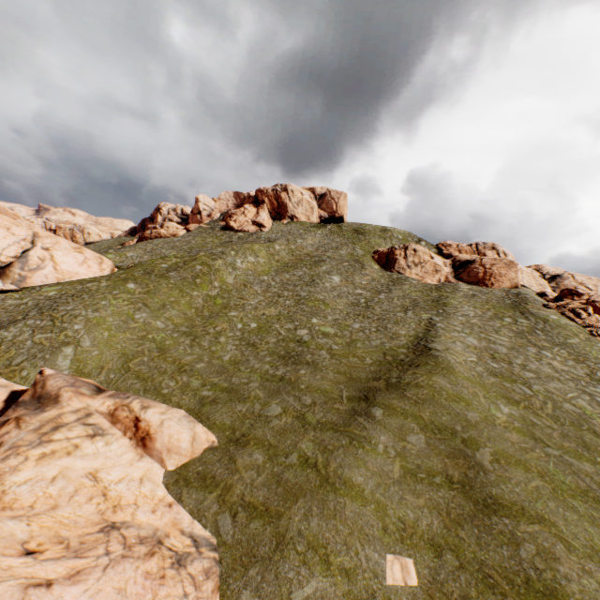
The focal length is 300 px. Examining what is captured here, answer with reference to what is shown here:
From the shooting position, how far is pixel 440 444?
646 inches

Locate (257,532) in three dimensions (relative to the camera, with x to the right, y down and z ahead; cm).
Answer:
(-165, 902, 1161)

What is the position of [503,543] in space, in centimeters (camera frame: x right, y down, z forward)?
(787, 940, 1159)

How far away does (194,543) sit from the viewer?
11.0m

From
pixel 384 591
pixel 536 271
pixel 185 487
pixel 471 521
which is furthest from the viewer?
pixel 536 271

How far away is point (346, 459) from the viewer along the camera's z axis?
1510cm

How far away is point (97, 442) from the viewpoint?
14523 mm

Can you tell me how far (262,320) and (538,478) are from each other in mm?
26474

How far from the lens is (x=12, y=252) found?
31672 millimetres

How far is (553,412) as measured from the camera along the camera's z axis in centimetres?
1981

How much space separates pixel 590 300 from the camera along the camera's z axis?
40594 millimetres

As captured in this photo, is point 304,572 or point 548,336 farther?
point 548,336

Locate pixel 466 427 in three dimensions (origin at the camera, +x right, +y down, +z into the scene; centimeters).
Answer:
(971, 741, 1750)

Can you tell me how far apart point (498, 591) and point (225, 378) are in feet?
62.6

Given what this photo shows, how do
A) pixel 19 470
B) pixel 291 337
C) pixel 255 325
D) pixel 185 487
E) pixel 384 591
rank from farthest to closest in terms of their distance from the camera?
1. pixel 255 325
2. pixel 291 337
3. pixel 185 487
4. pixel 19 470
5. pixel 384 591

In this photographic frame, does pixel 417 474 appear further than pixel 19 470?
Yes

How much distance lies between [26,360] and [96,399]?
853 centimetres

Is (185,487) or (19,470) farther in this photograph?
(185,487)

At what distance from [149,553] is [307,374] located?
1545cm

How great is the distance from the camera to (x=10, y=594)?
237 inches

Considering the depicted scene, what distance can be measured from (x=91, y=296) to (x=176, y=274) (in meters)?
11.0

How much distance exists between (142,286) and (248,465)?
26.8m

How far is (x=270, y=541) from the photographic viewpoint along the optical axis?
11.2 meters
